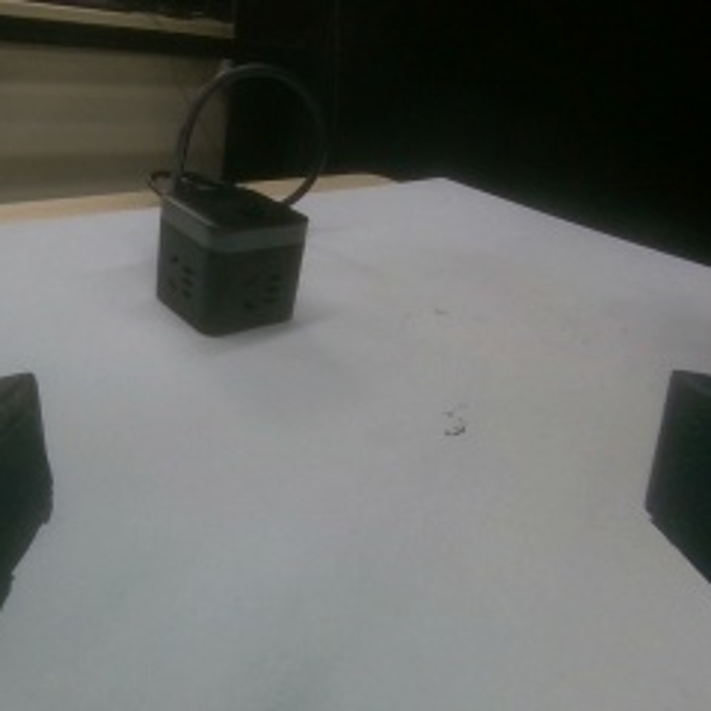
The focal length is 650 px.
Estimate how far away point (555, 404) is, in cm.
31.5
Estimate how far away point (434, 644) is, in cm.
18.2
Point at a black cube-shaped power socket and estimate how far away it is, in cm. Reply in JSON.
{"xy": [235, 235], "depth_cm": 30.1}
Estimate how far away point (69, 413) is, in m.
0.25
